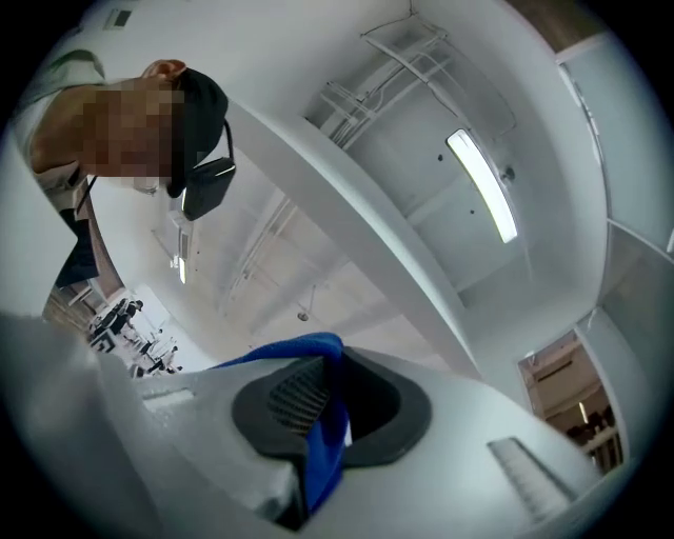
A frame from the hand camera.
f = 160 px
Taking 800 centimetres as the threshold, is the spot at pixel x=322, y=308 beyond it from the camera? no
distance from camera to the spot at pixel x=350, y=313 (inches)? about 122.7 inches
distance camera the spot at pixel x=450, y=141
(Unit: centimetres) about 92.4 centimetres
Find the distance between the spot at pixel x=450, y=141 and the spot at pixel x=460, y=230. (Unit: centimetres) about 140.6 centimetres
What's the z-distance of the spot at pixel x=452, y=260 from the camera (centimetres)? about 218.1 centimetres
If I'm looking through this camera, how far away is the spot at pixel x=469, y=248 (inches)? about 79.0 inches
